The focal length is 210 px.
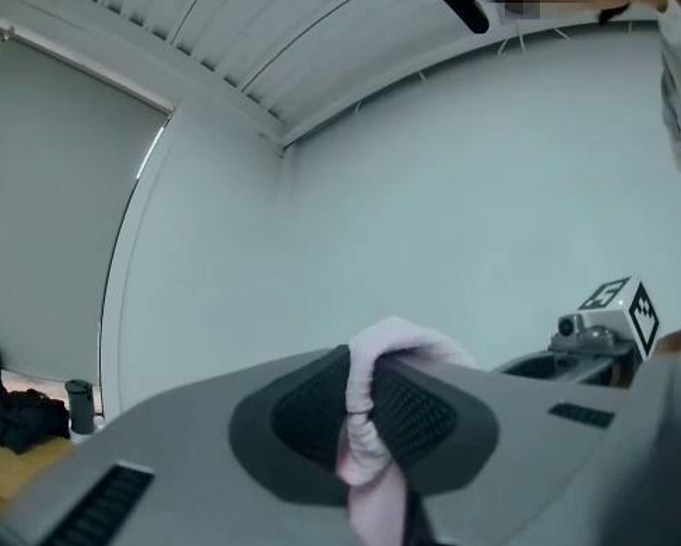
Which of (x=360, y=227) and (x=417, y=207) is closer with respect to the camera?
(x=417, y=207)

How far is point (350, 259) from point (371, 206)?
0.326m

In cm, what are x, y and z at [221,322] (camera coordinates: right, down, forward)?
(-73.4, 32.3, 123.3)

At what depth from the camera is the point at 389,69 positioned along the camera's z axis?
3.166 ft

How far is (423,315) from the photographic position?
0.906 metres

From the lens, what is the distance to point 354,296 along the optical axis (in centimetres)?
113.0

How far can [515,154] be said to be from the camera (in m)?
0.692

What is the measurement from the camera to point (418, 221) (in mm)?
965

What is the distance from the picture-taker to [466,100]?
83.0 centimetres

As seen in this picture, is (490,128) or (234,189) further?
(234,189)

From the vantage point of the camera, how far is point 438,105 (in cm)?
93.3

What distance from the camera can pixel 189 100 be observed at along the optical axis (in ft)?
3.361

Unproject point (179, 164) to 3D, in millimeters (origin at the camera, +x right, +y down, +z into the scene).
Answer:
(-1027, -642, 1042)

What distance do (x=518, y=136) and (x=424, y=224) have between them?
0.653 metres

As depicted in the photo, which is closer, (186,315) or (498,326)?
(498,326)

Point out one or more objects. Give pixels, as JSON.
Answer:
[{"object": "cloth", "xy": [396, 336]}]

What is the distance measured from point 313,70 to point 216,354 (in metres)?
2.037

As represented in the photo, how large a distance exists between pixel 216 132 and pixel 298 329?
1.522 m
